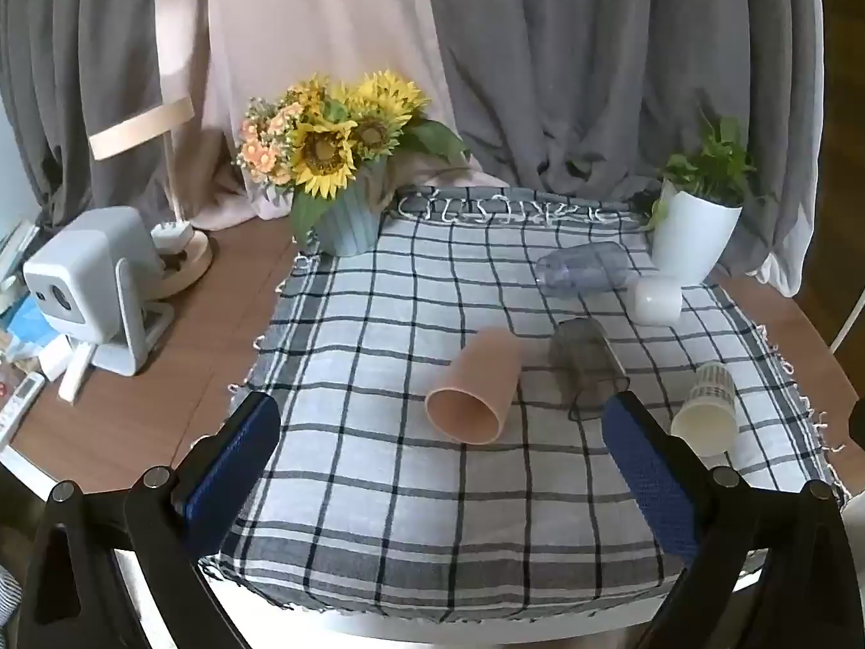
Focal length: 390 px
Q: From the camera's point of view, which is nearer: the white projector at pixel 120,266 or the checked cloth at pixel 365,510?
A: checked cloth
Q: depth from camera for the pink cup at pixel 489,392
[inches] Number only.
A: 12.9
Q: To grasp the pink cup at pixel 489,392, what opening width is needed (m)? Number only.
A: 0.067
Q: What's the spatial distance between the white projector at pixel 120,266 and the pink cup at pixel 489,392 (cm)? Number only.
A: 43.5
